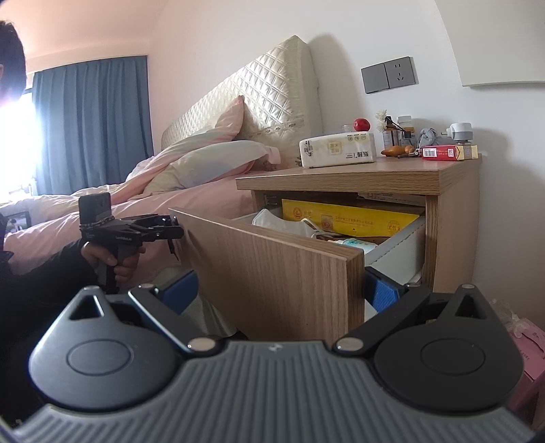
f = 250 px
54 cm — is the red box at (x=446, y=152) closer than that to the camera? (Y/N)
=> Y.
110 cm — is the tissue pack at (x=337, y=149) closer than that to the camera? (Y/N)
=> Y.
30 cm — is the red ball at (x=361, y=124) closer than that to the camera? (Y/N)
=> N.
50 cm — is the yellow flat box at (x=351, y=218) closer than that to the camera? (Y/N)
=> Y.
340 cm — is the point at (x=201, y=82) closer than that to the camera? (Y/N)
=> Y.
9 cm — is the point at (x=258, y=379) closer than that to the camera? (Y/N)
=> Y.
